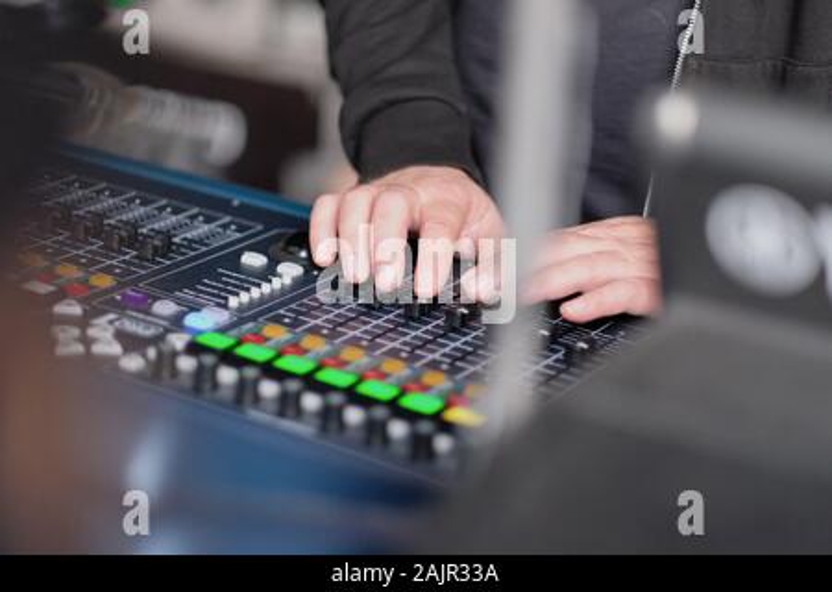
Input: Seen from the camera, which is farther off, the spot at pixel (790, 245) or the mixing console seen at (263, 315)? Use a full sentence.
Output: Measured from the camera, the farther of the spot at pixel (790, 245) and the mixing console seen at (263, 315) is the mixing console seen at (263, 315).
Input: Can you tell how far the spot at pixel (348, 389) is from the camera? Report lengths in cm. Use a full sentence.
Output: The range from the camera to the spot at pixel (348, 389) is 128.4 centimetres.
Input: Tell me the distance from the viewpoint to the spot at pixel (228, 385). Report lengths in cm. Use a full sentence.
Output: In camera coordinates, the spot at pixel (228, 385) has a depth of 128.8 centimetres.
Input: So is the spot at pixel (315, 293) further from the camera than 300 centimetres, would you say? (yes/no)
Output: No
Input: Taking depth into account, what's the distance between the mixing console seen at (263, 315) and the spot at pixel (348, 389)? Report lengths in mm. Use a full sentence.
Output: Going straight from the mixing console seen at (263, 315) to the spot at pixel (348, 389) covers 131 millimetres.
